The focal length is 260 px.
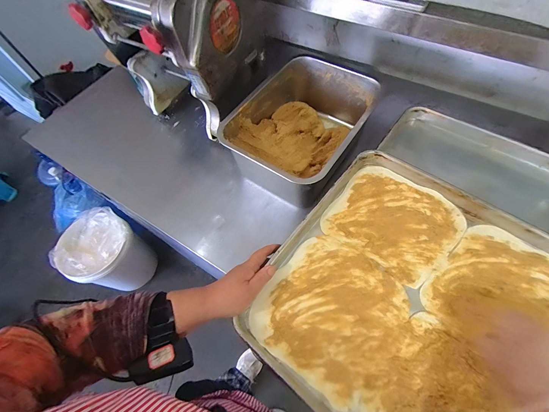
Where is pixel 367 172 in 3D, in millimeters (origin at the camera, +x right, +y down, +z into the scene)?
(178, -64, 497)

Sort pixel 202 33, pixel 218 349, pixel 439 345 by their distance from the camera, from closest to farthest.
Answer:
pixel 439 345 < pixel 202 33 < pixel 218 349

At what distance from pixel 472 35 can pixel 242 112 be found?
1.490 feet

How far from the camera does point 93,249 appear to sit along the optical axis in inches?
42.18

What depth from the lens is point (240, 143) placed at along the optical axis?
619mm

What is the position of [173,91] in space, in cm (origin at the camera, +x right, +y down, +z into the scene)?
(-31.5, -35.7, 80.7)

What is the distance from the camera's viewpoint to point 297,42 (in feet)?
3.155

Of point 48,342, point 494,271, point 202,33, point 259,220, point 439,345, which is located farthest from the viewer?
point 259,220

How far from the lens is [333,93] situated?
70.5 centimetres

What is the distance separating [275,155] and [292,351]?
40.8 centimetres

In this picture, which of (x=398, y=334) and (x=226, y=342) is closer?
(x=398, y=334)

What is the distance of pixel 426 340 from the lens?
1.184 ft

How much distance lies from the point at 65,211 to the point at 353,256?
125.9 cm

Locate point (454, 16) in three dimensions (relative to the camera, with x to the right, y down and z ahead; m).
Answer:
(0.315, -0.332, 0.455)

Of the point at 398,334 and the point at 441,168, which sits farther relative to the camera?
the point at 441,168

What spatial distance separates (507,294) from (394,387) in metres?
0.216

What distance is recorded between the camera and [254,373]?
1105 mm

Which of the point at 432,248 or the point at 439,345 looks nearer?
the point at 439,345

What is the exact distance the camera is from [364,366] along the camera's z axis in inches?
14.00

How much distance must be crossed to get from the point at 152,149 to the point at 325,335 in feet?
4.314

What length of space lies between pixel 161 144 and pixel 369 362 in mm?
1341

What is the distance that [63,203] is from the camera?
1.129 m

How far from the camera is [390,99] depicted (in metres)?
0.795
